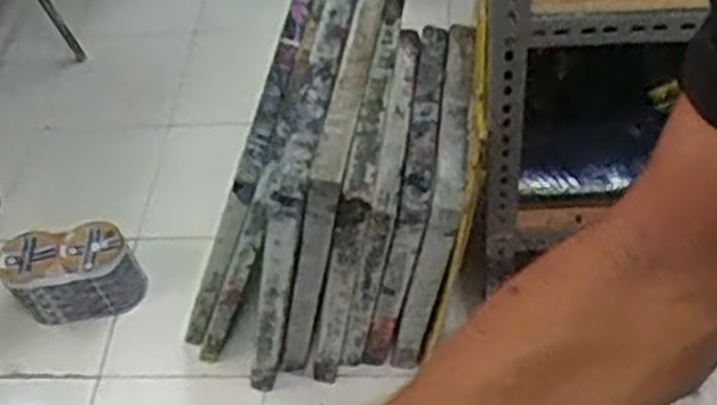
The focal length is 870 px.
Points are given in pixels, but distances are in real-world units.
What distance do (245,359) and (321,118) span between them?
1.700ft

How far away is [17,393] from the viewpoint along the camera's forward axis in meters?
1.499

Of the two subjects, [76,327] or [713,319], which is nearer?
[713,319]

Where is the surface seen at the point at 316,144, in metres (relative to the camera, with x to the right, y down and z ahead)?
(-0.050, -0.069, 1.065)

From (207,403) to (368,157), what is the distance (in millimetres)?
587

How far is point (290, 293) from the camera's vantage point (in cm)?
122.4

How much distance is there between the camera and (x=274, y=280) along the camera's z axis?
1.190 m

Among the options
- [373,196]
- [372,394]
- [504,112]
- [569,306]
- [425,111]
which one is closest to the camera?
[569,306]

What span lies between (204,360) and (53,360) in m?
0.269

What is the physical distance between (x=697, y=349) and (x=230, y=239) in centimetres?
91.8

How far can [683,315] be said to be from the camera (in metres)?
0.365

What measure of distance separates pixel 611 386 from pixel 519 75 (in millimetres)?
597

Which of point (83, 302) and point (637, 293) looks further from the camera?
point (83, 302)

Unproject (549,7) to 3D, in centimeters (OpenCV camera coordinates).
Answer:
(18.6, -18.9, 84.2)

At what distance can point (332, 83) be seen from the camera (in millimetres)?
1130

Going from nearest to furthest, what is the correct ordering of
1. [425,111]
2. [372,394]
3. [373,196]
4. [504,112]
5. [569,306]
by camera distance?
[569,306] → [504,112] → [373,196] → [425,111] → [372,394]

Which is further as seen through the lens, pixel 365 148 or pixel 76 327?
pixel 76 327

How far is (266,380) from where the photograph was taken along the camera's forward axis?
1404 mm

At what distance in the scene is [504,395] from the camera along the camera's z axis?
0.342m

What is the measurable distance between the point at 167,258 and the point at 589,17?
3.330 feet

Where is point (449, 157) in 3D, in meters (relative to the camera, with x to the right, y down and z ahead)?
(0.121, -0.060, 1.155)

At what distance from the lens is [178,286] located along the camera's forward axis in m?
1.597

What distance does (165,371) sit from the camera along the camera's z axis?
1.483 meters
